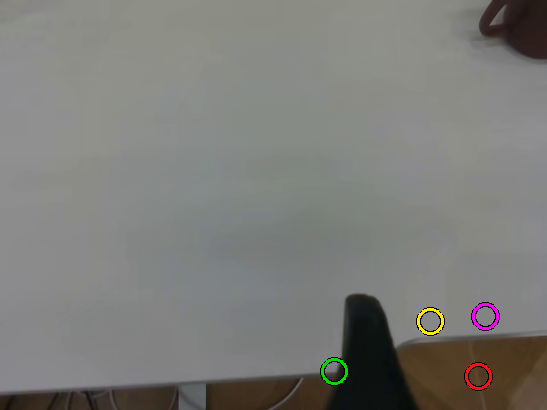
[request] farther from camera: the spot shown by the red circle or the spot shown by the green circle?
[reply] The spot shown by the red circle.
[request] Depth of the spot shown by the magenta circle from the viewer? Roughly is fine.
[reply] 46 cm.
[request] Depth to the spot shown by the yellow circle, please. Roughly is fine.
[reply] 46 cm.
